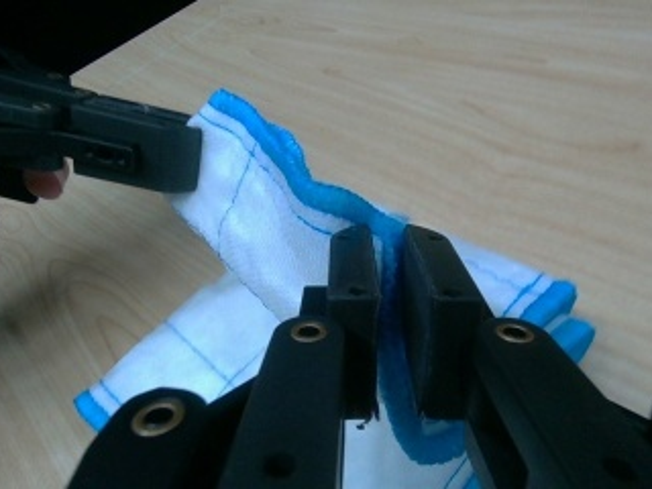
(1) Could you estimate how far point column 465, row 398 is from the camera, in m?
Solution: 0.072 meters
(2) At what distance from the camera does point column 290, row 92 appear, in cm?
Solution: 32.4 centimeters
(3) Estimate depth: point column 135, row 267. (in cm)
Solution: 24.1 centimeters
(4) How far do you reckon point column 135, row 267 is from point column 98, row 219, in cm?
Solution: 6.2 centimeters
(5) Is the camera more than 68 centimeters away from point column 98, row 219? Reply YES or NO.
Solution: NO
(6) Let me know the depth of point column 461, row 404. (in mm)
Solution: 73 millimeters
